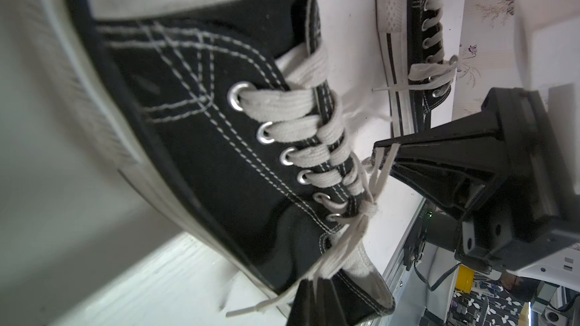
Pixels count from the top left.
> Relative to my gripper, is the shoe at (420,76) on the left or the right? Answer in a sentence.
Compared with the jaws, the shoe at (420,76) is off to the right.
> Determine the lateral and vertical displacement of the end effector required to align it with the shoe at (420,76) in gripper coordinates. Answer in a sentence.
Aligning the claw with the shoe at (420,76) in the gripper frame takes 88 millimetres to the right and 61 millimetres up.
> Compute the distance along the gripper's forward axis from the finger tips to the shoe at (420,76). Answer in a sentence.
Along the gripper's pointing direction, the shoe at (420,76) lies ahead of the fingertips by 143 millimetres.
